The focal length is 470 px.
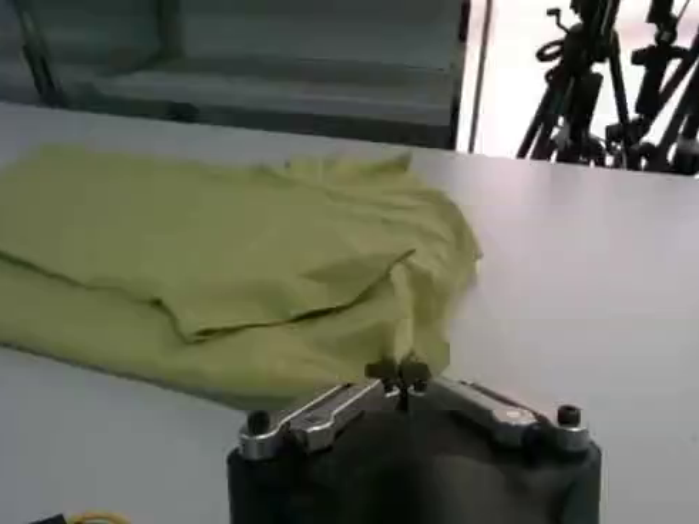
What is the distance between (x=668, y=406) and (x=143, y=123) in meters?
0.701

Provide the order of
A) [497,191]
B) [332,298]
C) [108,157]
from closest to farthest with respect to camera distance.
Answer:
[332,298] < [497,191] < [108,157]

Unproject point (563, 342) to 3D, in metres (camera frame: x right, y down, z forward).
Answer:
(0.136, 0.051, 0.288)

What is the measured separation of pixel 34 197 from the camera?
0.463m

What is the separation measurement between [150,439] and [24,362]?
10.7 cm

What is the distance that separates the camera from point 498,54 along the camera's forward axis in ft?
4.052

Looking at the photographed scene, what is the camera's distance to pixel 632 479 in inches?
8.22

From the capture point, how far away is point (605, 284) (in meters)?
0.338

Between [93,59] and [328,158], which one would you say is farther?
[93,59]

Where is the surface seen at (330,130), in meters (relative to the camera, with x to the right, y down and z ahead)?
(-0.051, -0.386, 1.401)

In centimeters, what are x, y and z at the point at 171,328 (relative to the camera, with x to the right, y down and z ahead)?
(-10.8, 4.0, 29.6)

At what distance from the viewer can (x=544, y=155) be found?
3.303 ft

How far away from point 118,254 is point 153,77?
3.469 feet

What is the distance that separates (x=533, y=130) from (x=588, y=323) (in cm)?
103.7

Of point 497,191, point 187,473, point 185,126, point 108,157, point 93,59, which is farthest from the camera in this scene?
point 93,59

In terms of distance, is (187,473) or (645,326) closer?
(187,473)

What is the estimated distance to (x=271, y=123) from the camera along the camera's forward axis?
4.746ft

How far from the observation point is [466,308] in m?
0.317

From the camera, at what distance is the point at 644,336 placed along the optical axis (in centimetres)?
28.9

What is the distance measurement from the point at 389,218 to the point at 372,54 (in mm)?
1051

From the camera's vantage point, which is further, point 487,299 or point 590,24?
point 590,24

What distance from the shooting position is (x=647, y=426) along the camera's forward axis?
23.2 cm

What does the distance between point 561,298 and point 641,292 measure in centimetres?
6.3
